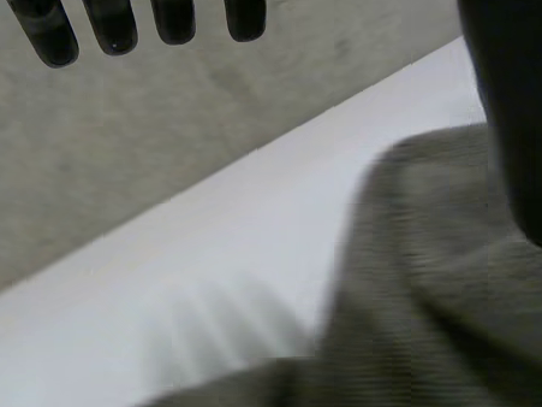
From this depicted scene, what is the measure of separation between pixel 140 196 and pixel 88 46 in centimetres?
19.7

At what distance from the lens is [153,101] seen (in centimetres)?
59.9

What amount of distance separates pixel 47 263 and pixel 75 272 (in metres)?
0.069

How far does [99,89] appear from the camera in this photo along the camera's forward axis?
0.570 m

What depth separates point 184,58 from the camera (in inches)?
23.68

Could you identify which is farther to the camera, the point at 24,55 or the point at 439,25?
the point at 439,25

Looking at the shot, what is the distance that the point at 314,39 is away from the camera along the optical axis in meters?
0.667

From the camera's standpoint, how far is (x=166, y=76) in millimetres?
598

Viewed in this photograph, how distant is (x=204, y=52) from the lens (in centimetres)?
61.0

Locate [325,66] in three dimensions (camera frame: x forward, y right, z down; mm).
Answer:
(684, 79, -199)

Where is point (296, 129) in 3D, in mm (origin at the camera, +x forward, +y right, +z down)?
(678, 36, -107)

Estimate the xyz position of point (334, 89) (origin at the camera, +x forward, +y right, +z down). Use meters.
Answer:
(0.698, 0.094, -0.169)

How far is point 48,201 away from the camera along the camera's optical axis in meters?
0.577

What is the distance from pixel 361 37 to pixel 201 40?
0.245m

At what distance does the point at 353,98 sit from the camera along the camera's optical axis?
0.696 metres

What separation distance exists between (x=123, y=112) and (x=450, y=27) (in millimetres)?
532

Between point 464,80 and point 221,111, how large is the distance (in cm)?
31.4

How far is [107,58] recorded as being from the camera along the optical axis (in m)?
0.565

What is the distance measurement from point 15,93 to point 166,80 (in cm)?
17.8
